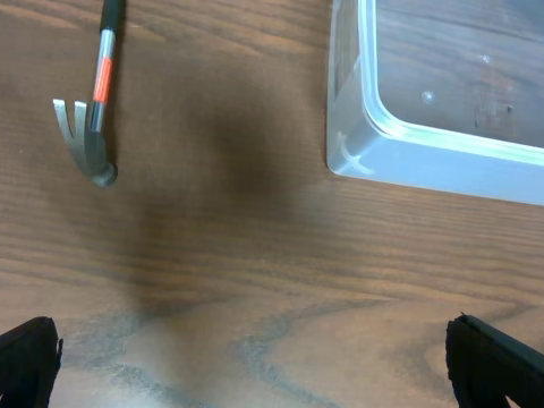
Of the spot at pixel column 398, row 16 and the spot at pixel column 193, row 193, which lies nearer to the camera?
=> the spot at pixel column 193, row 193
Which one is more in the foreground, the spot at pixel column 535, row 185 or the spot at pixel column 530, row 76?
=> the spot at pixel column 535, row 185
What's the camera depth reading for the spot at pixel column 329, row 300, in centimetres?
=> about 24.8 cm
